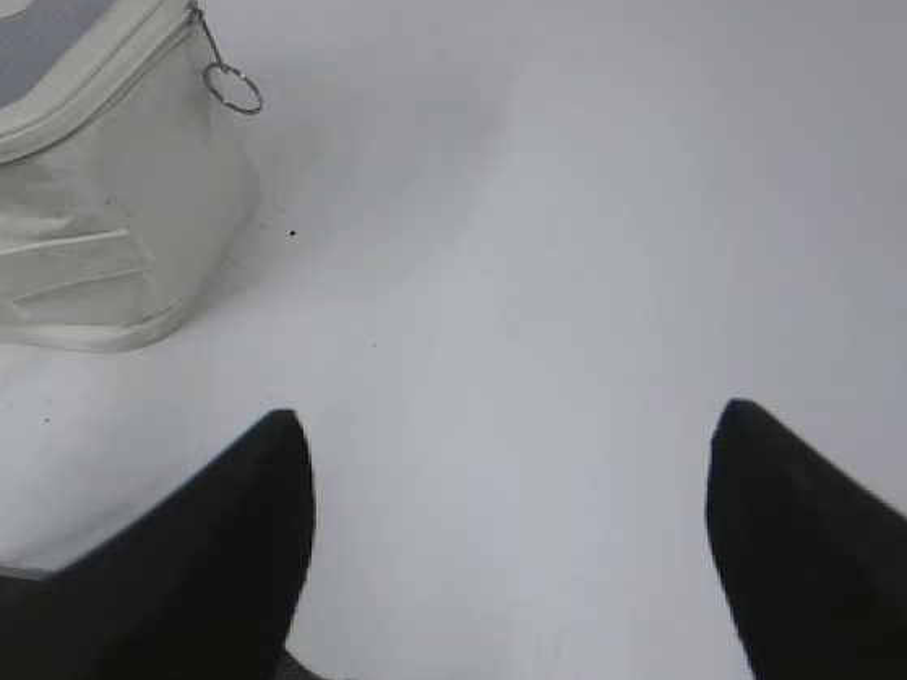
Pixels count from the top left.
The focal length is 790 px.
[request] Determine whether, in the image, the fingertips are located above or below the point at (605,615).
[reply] Above.
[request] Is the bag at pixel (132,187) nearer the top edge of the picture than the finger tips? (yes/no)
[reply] Yes.
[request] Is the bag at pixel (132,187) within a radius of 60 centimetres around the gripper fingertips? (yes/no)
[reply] Yes.
